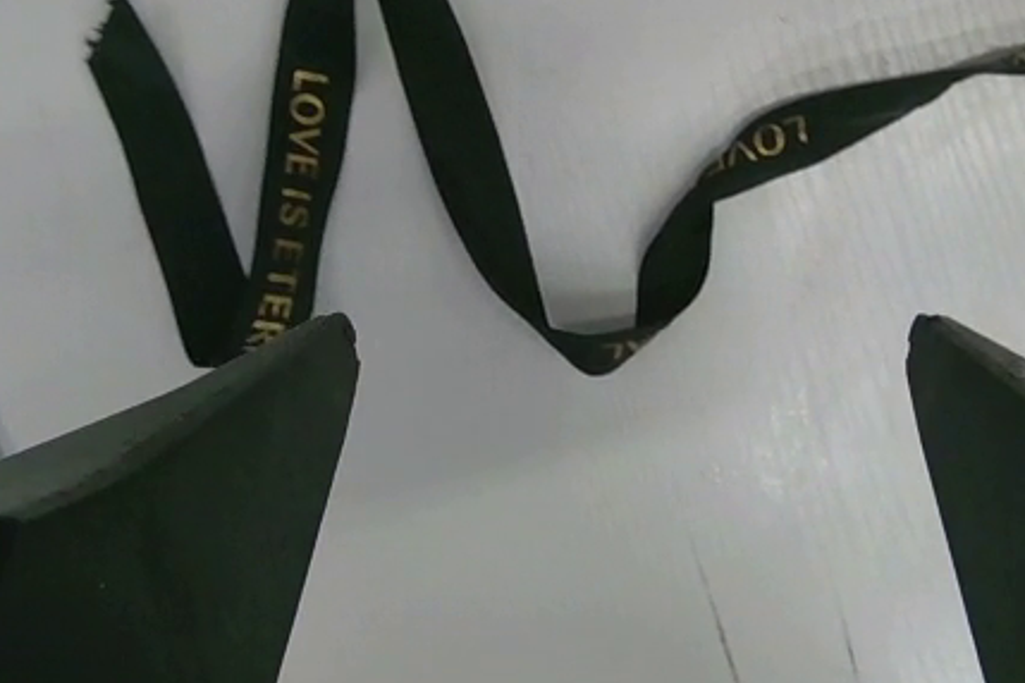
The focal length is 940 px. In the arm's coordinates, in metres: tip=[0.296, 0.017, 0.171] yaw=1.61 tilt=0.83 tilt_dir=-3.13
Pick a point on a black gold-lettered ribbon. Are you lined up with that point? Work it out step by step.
Black gold-lettered ribbon: pixel (228, 309)
Where the gripper would land if lowered straight down: (619, 258)
Offset right in the image ≈ -0.121 m
Offset up in the image ≈ -0.014 m
Image right, in the arm's axes = (cos(yaw), sin(yaw)) = (cos(1.61), sin(1.61)) = (-0.039, 0.999)
Image up, in the arm's axes = (-sin(yaw), cos(yaw)) = (-0.999, -0.039)
Move = offset right × image right + offset up × image up = -0.121 × (-0.039, 0.999) + (-0.014) × (-0.999, -0.039) = (0.019, -0.120) m
New position = tip + move = (0.296, 0.017) + (0.019, -0.120) = (0.315, -0.103) m
Distance to move = √(0.019² + (-0.120)²) = 0.121 m
Lined up (within 0.02 m)? 0.121 ≥ 0.02, so no
